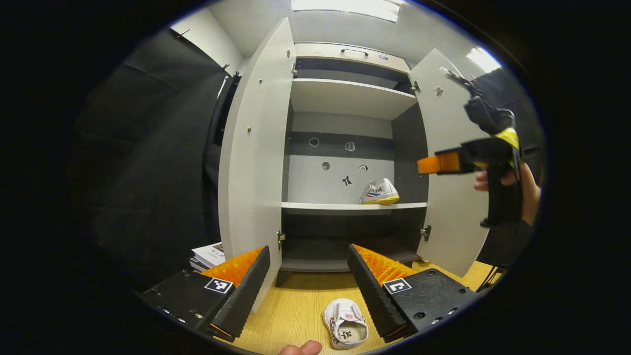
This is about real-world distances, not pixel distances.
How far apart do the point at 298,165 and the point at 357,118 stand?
14.62 inches

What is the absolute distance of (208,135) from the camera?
779mm

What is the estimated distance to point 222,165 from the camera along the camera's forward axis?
0.483 ft

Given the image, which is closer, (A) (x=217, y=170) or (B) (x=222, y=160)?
(B) (x=222, y=160)

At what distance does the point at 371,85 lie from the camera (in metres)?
0.420

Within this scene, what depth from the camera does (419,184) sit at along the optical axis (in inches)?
18.05

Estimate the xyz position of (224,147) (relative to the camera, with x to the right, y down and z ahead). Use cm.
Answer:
(-9.6, -3.9, 14.8)

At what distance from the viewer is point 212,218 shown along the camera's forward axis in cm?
80.9

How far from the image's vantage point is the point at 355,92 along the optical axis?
1.519 feet

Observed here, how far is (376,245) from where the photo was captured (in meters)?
0.497

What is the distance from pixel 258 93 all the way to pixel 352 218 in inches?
23.15

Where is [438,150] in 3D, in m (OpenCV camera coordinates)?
(0.358, -0.096, 0.340)

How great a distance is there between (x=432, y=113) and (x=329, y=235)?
637mm

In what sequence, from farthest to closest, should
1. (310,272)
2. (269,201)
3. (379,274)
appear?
1. (310,272)
2. (269,201)
3. (379,274)

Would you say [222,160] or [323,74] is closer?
[222,160]

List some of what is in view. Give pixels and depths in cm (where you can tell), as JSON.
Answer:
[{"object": "pale wooden floor", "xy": [296, 305]}, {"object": "tall grey double-door shoe cabinet", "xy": [345, 98], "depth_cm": 51.7}, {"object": "yellow sole", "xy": [381, 200], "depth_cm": 38.4}]

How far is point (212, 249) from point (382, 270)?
1.988 ft

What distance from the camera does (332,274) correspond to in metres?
0.469
